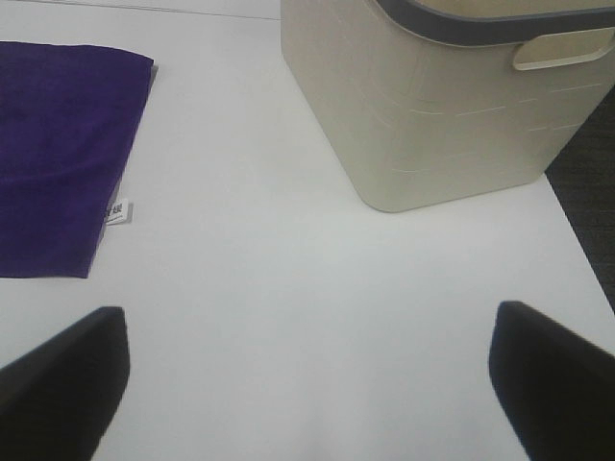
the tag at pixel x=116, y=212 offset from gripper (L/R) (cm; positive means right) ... -17
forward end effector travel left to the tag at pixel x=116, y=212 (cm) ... 31
